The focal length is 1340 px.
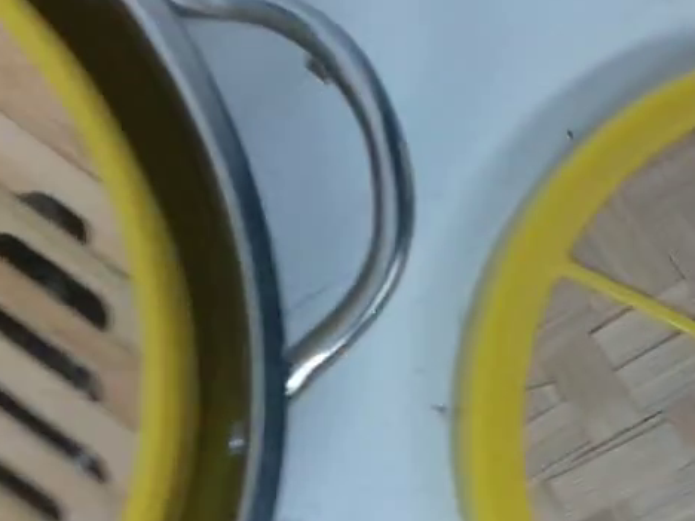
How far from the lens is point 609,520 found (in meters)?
0.346

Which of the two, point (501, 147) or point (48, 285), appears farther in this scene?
point (501, 147)

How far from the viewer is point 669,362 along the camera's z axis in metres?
0.352

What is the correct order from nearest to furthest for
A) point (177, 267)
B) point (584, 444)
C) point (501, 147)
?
1. point (177, 267)
2. point (584, 444)
3. point (501, 147)

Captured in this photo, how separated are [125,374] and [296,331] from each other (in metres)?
0.078

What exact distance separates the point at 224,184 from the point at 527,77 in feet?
0.431

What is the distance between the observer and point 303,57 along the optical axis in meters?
0.381

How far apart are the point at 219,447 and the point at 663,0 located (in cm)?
20.3

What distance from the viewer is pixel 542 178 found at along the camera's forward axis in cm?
38.2

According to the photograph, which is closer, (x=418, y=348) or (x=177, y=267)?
(x=177, y=267)

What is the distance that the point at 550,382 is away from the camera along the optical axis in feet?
1.158

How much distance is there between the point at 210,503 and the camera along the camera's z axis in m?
0.287

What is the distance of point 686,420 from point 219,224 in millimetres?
138

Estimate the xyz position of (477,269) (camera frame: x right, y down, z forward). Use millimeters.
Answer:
(36, 3, 375)

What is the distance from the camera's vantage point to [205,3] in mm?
295

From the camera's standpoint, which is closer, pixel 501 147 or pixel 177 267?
pixel 177 267

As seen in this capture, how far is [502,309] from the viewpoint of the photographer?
0.357m

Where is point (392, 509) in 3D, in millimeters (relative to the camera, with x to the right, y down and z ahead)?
(12, 67, 359)

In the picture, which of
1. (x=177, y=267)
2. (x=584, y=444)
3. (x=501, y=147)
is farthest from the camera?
(x=501, y=147)

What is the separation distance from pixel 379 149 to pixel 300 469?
106 mm

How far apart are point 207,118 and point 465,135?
0.113 meters

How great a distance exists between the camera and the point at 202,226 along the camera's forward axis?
29.4 centimetres

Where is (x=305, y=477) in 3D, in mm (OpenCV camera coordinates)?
(-11, 58, 357)
